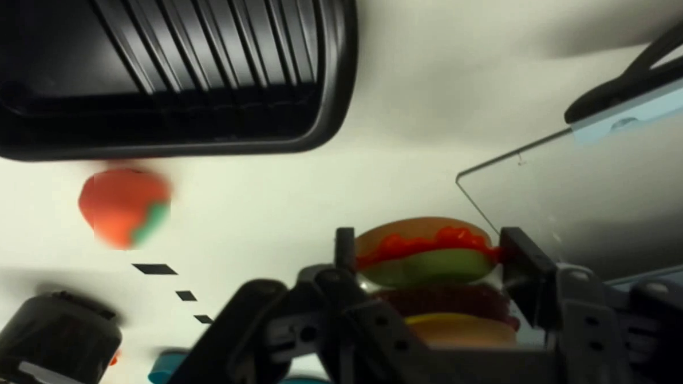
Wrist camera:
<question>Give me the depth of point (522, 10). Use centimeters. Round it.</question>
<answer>Looks like 19 cm.</answer>
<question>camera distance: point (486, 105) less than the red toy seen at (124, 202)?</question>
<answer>yes</answer>
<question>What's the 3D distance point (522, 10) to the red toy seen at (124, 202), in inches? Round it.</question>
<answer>It comes to 10 in.</answer>
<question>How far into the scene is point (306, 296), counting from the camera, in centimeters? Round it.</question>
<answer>About 12 cm.</answer>
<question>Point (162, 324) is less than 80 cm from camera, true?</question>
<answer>yes</answer>
